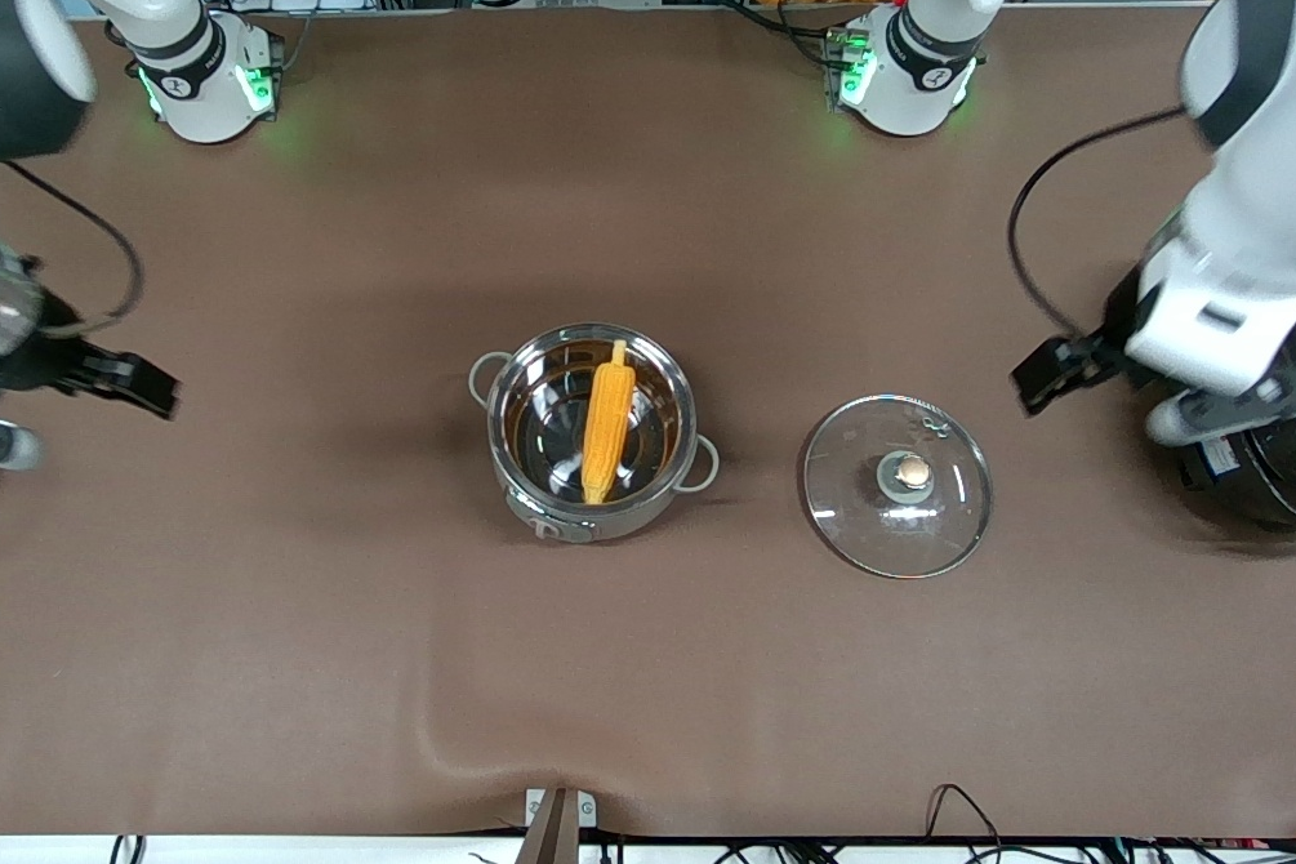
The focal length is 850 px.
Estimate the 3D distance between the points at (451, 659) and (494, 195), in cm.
64.4
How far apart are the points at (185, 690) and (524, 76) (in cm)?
97.2
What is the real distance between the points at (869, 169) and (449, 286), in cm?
63.6
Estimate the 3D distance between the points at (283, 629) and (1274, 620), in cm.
118.4
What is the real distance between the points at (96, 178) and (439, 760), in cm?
96.3
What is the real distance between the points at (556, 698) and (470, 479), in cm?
28.5
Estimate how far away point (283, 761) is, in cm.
97.8
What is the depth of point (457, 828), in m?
0.947
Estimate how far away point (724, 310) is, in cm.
116.8
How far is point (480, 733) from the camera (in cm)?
97.7
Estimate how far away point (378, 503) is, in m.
1.070
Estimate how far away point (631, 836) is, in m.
0.922
